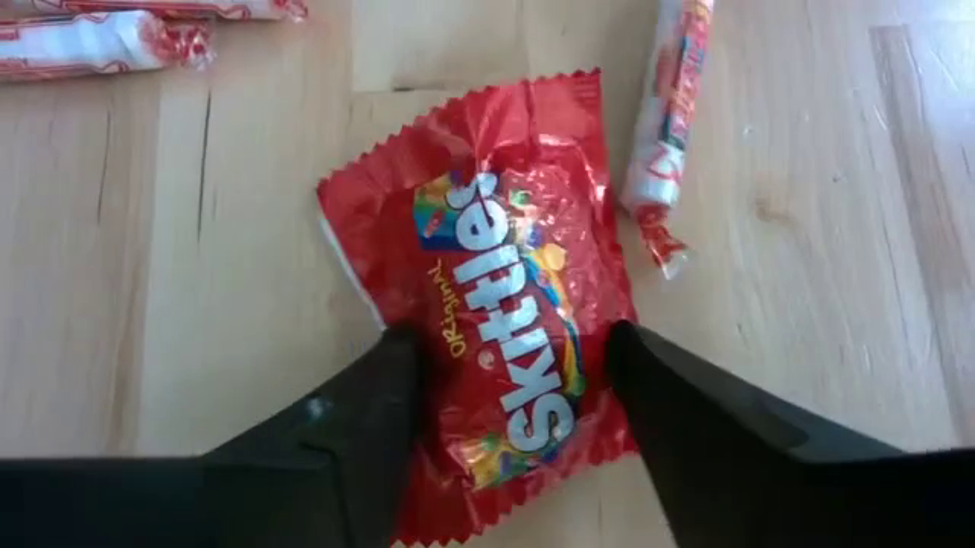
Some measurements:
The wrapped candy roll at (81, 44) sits 10.5 cm from the camera.
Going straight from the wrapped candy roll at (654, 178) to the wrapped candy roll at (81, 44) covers 12.3 cm.
